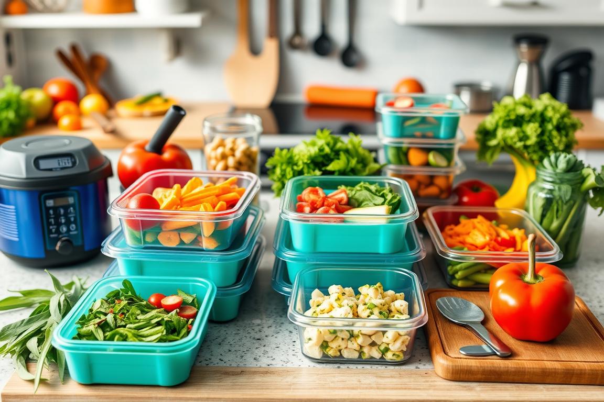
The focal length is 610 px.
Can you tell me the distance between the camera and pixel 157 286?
114cm

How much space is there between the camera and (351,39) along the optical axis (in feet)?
10.1

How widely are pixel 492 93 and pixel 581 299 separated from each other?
74.3 inches

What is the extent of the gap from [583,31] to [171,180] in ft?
8.26

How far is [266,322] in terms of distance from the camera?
118cm

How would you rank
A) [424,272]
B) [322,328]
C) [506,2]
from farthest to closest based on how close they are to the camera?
1. [506,2]
2. [424,272]
3. [322,328]

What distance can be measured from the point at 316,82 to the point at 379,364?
7.69 feet

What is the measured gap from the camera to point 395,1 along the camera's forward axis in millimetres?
2908

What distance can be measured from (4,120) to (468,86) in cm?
212

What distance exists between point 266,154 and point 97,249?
4.12 ft

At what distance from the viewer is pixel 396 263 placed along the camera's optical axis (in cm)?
117

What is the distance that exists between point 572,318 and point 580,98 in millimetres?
2120

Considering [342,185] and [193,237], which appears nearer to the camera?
[193,237]

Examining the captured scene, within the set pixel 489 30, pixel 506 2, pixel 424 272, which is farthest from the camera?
pixel 489 30

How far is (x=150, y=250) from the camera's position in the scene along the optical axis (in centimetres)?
117

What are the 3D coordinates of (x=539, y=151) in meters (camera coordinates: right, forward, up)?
(0.61, 1.55, 0.13)

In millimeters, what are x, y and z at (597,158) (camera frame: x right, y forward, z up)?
(1245, 2568, 178)

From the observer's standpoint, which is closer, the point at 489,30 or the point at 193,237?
the point at 193,237

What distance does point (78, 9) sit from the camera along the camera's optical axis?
9.98 feet

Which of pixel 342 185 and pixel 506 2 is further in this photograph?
pixel 506 2

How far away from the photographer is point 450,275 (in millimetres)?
1284

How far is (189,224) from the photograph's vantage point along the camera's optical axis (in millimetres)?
1141

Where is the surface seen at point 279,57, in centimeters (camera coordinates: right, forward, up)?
(-12, 316, 75)
